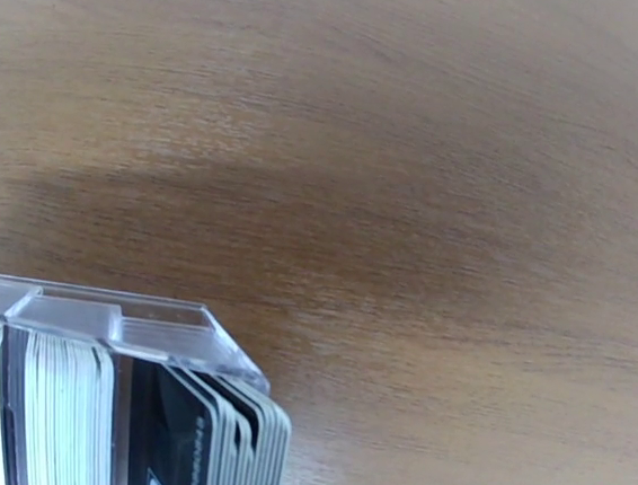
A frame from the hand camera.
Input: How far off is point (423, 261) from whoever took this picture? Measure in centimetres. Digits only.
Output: 15.5
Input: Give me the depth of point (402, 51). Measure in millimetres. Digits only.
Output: 155
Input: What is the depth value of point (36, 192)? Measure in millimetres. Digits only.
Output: 146
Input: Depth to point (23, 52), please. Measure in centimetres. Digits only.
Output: 14.5
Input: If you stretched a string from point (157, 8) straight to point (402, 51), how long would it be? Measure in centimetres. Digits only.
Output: 8.8
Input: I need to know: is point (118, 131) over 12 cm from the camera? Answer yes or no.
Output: Yes
